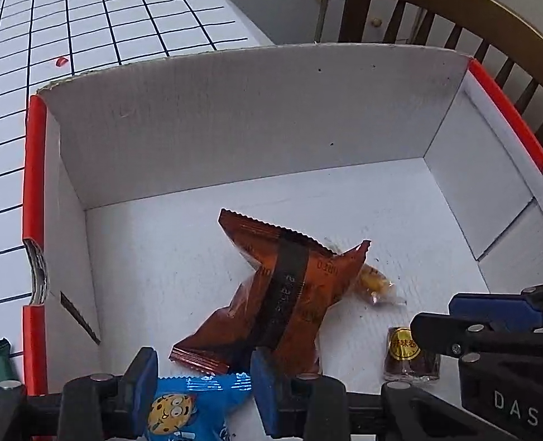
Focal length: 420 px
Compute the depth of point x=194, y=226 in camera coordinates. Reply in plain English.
Roughly 10.9 inches from the viewpoint.
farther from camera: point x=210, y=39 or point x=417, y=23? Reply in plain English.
I'd go with point x=417, y=23.
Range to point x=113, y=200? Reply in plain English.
The camera is 10.7 inches from point x=113, y=200.
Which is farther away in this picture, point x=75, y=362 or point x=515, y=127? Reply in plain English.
I think point x=515, y=127.
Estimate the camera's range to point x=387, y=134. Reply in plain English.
The depth is 11.9 inches.
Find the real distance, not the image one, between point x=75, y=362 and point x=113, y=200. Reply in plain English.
I get 5.5 inches.
